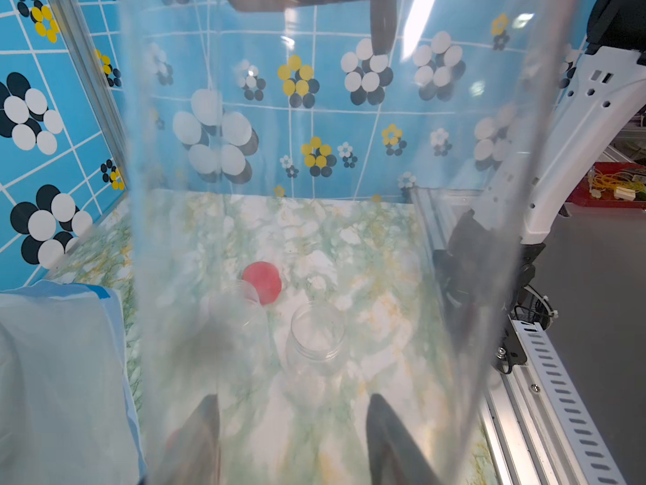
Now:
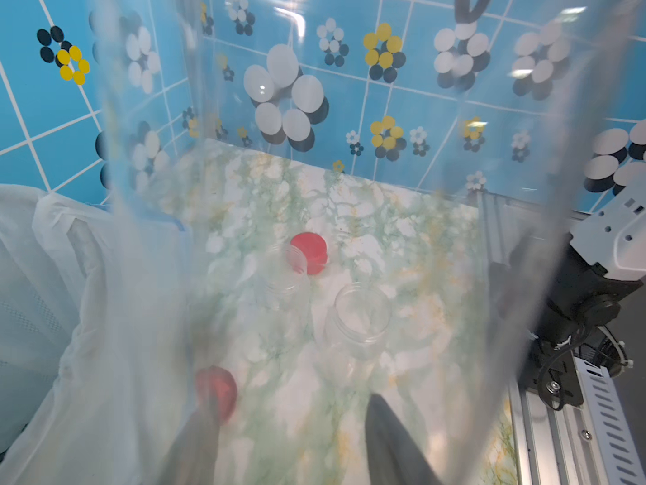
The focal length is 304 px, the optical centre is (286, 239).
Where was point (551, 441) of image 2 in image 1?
[509, 403]
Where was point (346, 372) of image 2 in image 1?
[317, 391]
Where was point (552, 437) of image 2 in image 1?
[509, 399]
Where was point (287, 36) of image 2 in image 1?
[206, 81]
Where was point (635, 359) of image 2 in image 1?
[558, 309]
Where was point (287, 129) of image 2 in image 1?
[224, 165]
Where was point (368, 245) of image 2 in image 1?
[318, 261]
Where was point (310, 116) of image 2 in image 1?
[242, 149]
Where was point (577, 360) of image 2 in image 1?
[515, 322]
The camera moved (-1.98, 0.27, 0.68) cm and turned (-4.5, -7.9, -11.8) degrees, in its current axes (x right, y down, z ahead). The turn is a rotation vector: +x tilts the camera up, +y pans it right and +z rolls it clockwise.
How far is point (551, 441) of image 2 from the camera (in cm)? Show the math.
Match in image 1: (509, 403)
Lens distortion: small, but non-square pixels can throw off triangulation
Depth ≈ 35.7 cm
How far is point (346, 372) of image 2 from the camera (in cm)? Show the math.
Match in image 1: (317, 391)
Lens distortion: small, but non-square pixels can throw off triangulation
Depth ≈ 40.6 cm
